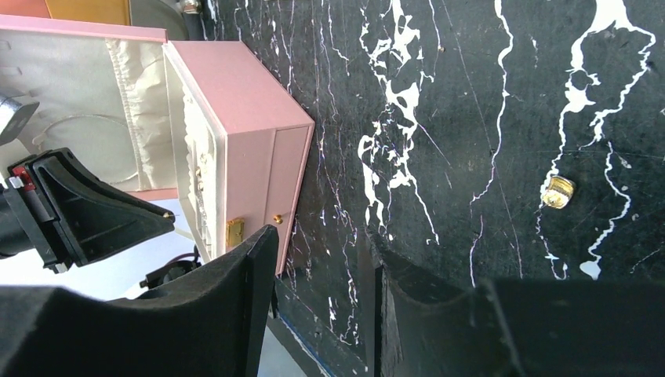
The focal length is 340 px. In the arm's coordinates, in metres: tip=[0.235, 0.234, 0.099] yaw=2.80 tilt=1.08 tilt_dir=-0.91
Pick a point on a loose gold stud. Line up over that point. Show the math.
Loose gold stud: at (558, 192)
Going straight down, the gripper lands at: (446, 192)
Offset right in the picture ~ 0.058 m
Offset up in the picture ~ 0.019 m
Picture right, in the arm's axes = (cos(yaw), sin(yaw)) = (cos(2.80), sin(2.80)) = (-0.942, 0.335)
Picture up, in the arm's axes = (-sin(yaw), cos(yaw)) = (-0.335, -0.942)
Move = offset right * picture right + offset up * picture up = 0.058 * (-0.942, 0.335) + 0.019 * (-0.335, -0.942) = (-0.061, 0.002) m
Target = tip + move = (0.235, 0.234) + (-0.061, 0.002) = (0.174, 0.236) m
Distance to move = sqrt((-0.061)**2 + 0.002**2) = 0.061 m
Lined up to begin with (within 0.02 m)? 0.061 >= 0.02, so no
